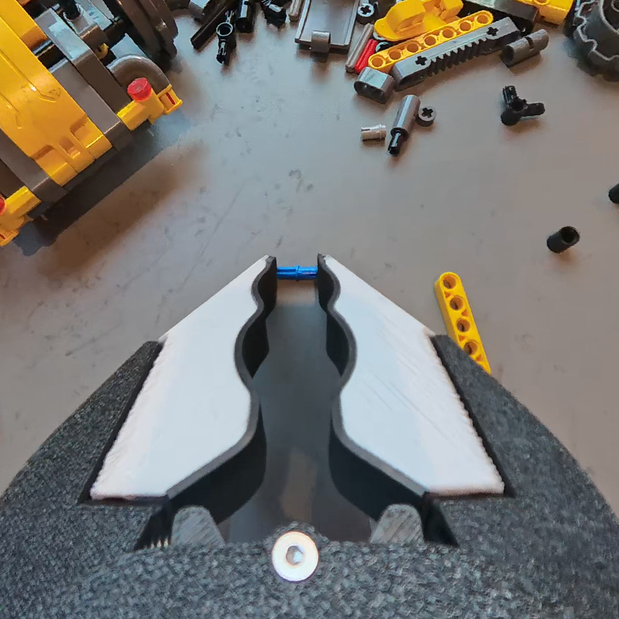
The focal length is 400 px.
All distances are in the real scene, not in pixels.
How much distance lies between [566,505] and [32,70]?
0.178m

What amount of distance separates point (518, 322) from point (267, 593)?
13.1 centimetres

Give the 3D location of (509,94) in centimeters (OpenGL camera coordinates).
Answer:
(8.0, 8.7, -16.0)

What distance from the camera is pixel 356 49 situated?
0.555ft

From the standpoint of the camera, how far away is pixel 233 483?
2.77 inches

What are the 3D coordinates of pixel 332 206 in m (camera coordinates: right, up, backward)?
(0.009, 0.042, -0.159)

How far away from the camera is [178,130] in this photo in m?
0.169

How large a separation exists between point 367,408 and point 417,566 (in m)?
0.030

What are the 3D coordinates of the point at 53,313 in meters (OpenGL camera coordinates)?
(-0.101, -0.001, -0.153)

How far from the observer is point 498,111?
0.165m

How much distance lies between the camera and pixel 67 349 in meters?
0.150

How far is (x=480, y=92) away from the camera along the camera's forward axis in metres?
0.167

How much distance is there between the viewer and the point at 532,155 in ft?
0.527

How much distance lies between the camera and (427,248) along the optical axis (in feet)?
0.506

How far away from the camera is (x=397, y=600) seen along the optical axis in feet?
0.160
